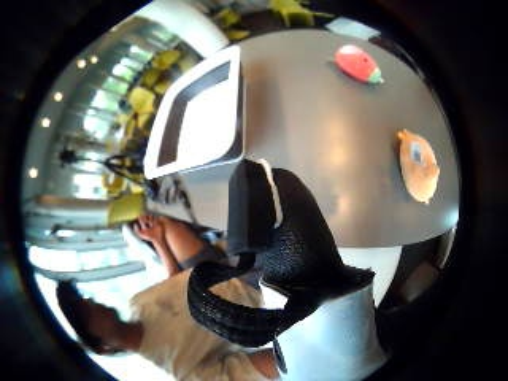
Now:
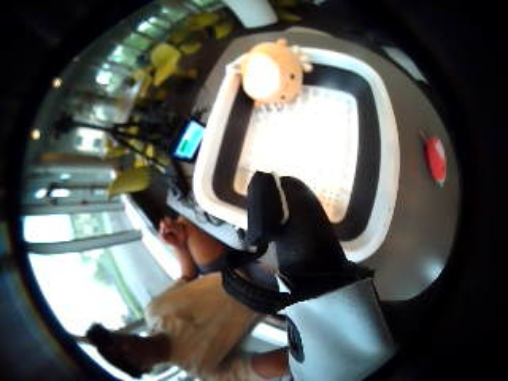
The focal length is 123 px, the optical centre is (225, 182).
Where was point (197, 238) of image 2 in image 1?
[174, 231]
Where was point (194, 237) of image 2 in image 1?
[171, 230]
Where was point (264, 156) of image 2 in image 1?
[188, 136]
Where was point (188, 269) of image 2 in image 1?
[171, 266]
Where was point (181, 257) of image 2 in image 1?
[162, 254]
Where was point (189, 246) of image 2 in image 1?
[168, 242]
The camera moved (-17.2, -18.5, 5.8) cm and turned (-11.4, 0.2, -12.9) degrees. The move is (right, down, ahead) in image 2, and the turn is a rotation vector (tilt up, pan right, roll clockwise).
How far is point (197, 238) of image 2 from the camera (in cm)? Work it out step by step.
In image 1: (174, 231)
Lens distortion: too large to triangulate
Depth ≈ 51.9 cm
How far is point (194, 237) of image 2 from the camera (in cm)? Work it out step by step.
In image 1: (171, 230)
Lens distortion: too large to triangulate
Depth ≈ 51.9 cm
